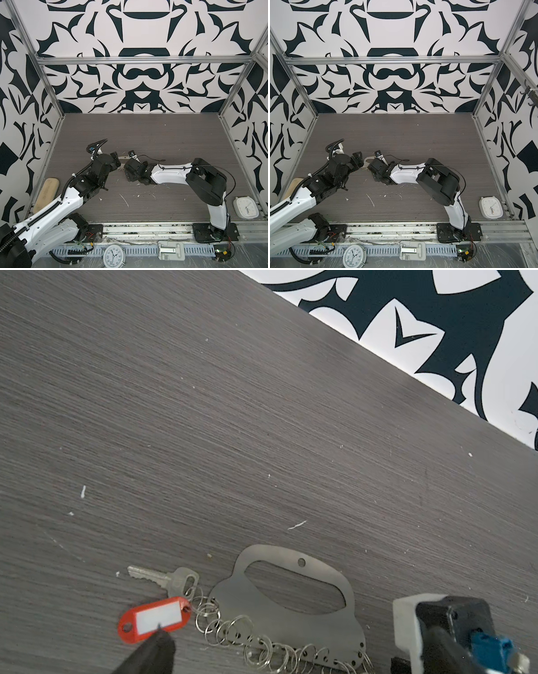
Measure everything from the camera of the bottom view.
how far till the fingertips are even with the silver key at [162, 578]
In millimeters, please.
About 122 mm, forward only.
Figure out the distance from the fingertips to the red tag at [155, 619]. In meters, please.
approx 0.175 m
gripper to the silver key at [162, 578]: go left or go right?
That's left.
